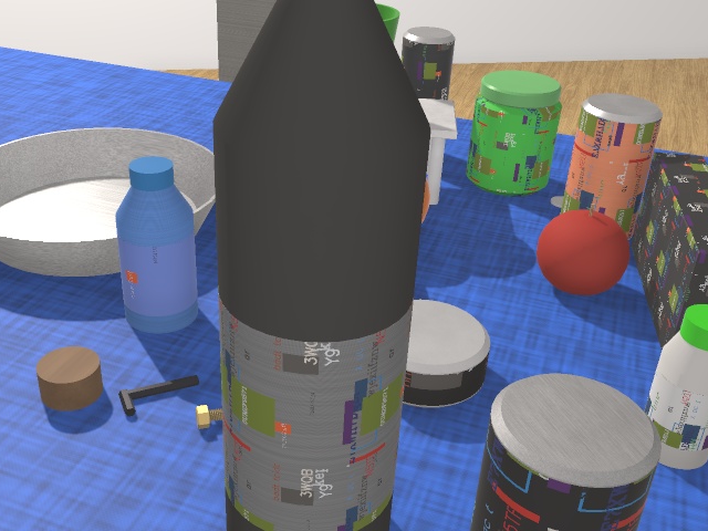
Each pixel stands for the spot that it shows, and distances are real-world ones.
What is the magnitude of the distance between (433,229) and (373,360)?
427 mm

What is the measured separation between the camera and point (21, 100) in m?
1.014

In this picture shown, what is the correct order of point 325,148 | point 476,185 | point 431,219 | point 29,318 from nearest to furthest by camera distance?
1. point 325,148
2. point 29,318
3. point 431,219
4. point 476,185

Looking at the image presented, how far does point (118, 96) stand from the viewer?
1.041m

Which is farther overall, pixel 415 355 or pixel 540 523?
pixel 415 355

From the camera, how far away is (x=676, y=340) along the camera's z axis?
19.42 inches

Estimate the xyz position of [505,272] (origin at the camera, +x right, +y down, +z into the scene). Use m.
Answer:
(0.127, 0.006, 0.707)

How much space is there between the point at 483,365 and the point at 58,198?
1.465 ft

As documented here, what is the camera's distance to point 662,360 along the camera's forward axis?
1.640ft

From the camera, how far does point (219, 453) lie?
500 mm

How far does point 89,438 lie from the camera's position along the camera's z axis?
50.4 cm

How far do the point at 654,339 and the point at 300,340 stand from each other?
384mm

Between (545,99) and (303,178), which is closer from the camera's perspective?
(303,178)

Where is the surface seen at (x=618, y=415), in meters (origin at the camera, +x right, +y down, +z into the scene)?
(0.119, 0.067, 0.380)

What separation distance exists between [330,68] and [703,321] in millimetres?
292

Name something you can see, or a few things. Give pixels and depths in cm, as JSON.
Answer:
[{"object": "hex key", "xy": [152, 391], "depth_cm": 54.0}, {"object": "can", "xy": [612, 157], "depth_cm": 71.2}, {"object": "box", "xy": [690, 245], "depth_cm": 57.9}, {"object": "bottle", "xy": [156, 249], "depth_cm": 56.9}]

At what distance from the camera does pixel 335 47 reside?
29.9cm

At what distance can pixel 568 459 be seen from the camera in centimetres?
35.3
